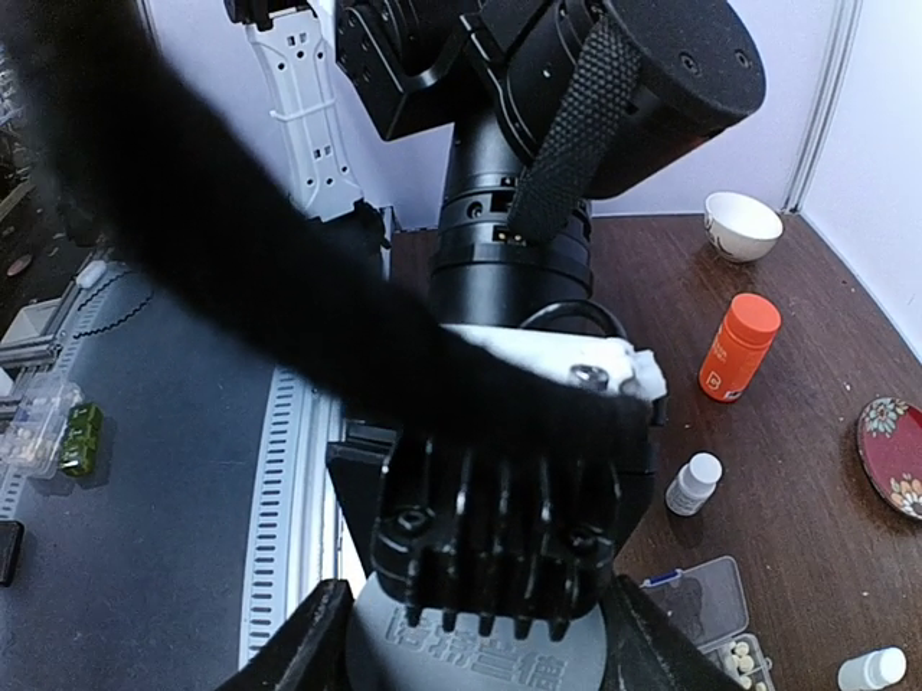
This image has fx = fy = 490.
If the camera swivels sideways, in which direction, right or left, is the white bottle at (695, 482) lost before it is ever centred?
left
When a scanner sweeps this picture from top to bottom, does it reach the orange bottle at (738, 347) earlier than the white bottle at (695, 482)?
yes
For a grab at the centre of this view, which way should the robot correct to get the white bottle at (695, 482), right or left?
right
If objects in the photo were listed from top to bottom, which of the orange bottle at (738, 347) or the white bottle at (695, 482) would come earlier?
the orange bottle
